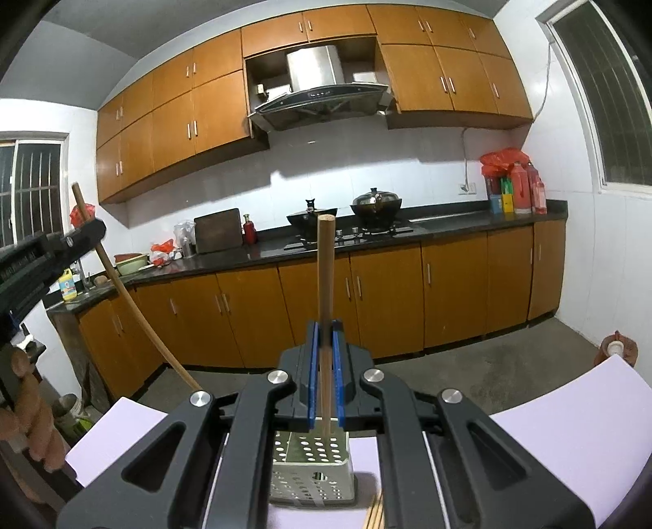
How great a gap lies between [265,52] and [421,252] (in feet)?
5.463

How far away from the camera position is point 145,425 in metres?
0.354

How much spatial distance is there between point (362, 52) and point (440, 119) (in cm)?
77.8

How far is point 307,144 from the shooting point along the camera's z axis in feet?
5.669

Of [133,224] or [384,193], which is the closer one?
[384,193]

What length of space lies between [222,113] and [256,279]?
112.1cm

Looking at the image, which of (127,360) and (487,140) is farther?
(487,140)

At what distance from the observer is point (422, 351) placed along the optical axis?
1.449m

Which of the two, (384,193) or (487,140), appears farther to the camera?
(487,140)

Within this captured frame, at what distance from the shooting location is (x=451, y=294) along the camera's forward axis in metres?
1.314

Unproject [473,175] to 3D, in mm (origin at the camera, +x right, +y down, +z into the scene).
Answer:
(1187, -711, 1674)

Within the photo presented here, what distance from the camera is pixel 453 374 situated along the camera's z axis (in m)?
1.197

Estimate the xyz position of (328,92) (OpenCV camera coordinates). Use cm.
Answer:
(1.4, -99.9, 122.0)

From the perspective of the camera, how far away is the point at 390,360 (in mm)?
1476

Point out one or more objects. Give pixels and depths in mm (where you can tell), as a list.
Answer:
- white tabletop [562,443]
- kitchen counter [407,236]: 1267 mm
- perforated holder [313,467]: 177 mm

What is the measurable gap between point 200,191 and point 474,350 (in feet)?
7.800

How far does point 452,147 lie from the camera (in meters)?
1.642

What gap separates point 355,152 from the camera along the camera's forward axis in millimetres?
1717
